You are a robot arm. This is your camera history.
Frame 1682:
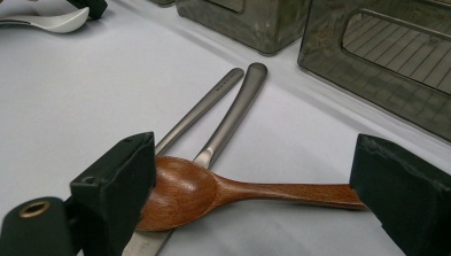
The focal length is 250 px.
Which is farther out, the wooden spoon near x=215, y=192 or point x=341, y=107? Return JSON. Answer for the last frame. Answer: {"answer": "point x=341, y=107"}
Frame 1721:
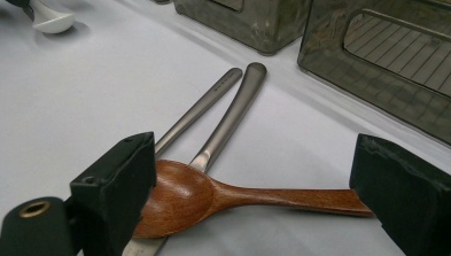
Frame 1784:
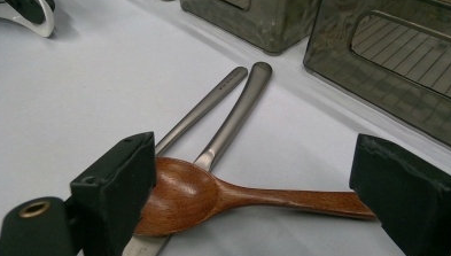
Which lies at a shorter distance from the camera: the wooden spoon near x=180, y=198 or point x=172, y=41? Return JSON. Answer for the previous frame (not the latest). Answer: {"answer": "wooden spoon near x=180, y=198"}
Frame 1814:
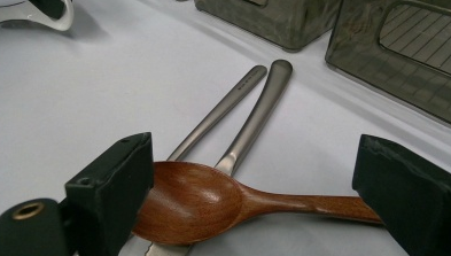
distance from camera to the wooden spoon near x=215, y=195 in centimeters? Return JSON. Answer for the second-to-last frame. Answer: {"answer_cm": 12.6}
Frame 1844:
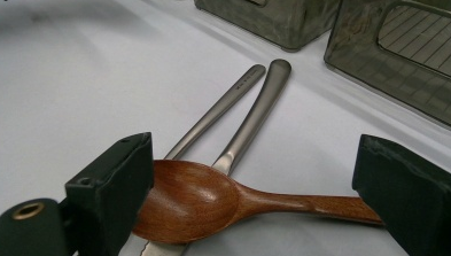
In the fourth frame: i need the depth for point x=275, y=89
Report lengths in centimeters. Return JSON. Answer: {"answer_cm": 18.3}
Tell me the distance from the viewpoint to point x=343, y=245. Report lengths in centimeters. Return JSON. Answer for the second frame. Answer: {"answer_cm": 12.2}
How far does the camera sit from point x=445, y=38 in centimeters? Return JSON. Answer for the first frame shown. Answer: {"answer_cm": 13.4}
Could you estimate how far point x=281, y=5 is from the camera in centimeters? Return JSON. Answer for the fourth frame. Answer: {"answer_cm": 19.9}
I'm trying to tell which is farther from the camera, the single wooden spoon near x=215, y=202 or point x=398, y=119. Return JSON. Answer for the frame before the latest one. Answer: {"answer": "point x=398, y=119"}
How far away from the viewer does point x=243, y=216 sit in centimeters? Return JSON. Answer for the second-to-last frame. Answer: {"answer_cm": 11.7}
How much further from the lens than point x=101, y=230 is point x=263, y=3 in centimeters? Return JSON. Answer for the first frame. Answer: {"answer_cm": 14.2}
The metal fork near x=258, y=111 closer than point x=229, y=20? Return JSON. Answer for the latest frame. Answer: {"answer": true}
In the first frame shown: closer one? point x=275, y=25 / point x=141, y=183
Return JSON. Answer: {"answer": "point x=141, y=183"}
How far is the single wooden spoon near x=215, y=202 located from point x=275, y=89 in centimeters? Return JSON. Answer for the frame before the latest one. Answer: {"answer_cm": 10.0}
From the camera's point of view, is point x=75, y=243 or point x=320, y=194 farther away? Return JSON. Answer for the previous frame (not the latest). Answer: {"answer": "point x=320, y=194"}
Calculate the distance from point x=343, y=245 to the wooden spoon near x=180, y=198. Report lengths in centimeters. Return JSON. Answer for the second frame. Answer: {"answer_cm": 8.4}
